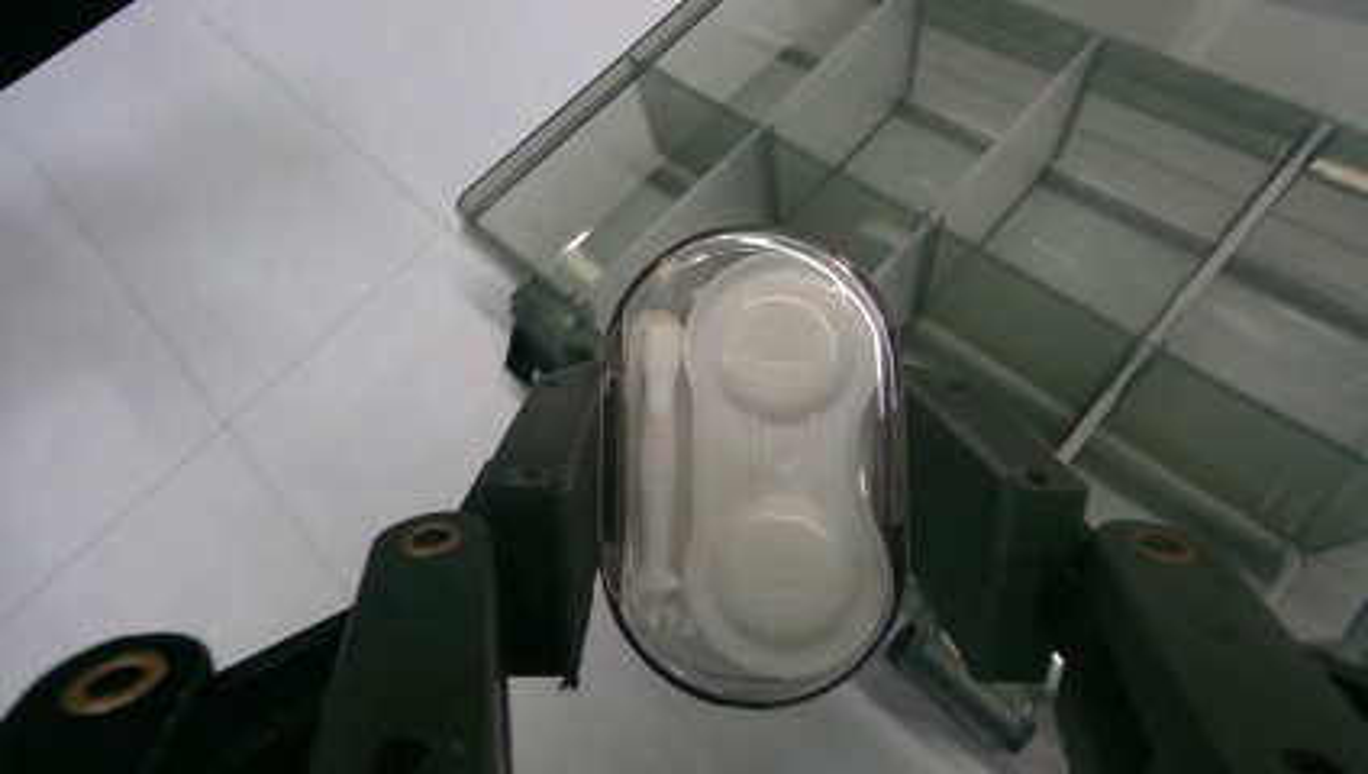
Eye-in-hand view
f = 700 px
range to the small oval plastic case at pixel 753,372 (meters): 0.081
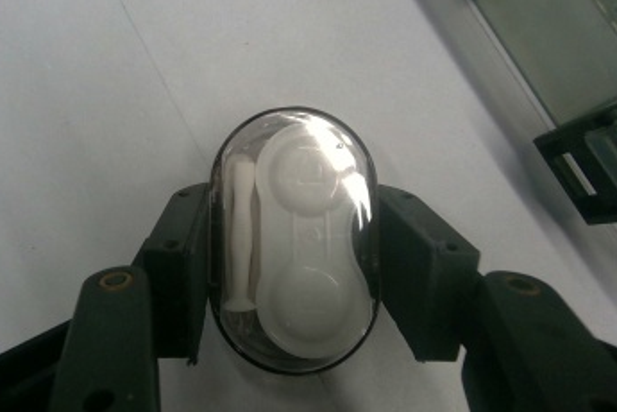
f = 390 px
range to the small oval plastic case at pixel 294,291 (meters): 0.079
